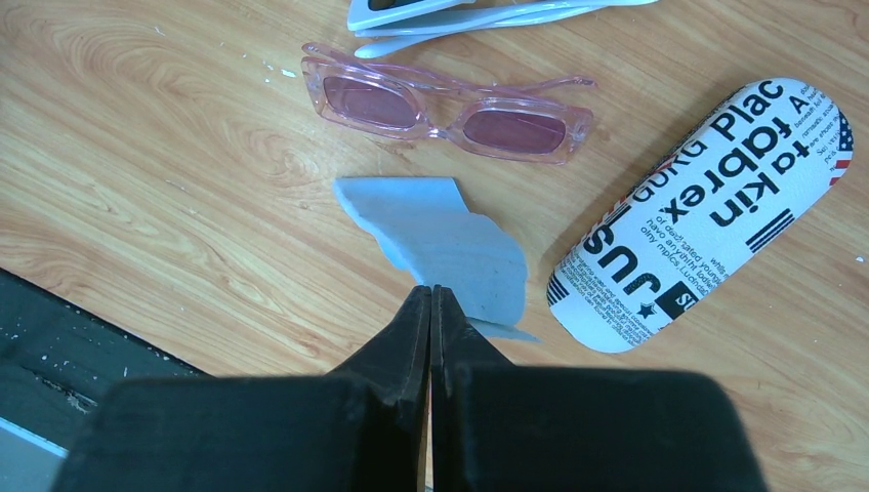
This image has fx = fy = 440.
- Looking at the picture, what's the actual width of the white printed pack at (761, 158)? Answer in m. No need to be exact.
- about 0.06 metres
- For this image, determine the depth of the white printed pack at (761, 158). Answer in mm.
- about 196 millimetres
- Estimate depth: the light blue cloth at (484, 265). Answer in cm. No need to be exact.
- about 18 centimetres
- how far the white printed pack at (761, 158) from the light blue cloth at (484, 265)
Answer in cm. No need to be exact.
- about 14 centimetres
